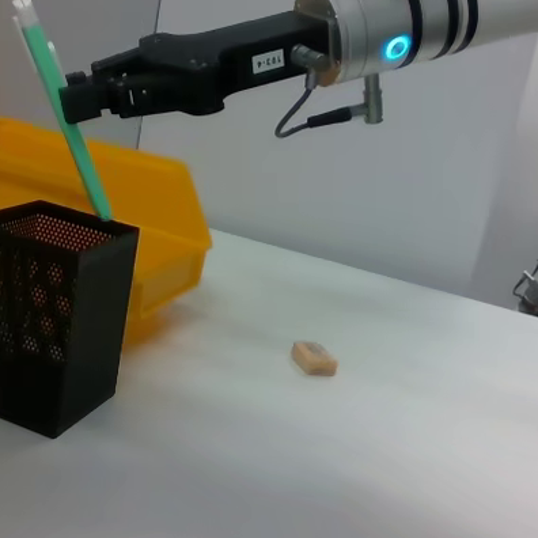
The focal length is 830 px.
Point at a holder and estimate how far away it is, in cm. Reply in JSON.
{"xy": [53, 313], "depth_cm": 43.7}
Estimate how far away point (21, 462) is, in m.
0.427
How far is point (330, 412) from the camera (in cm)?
54.1
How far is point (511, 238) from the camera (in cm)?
259.5
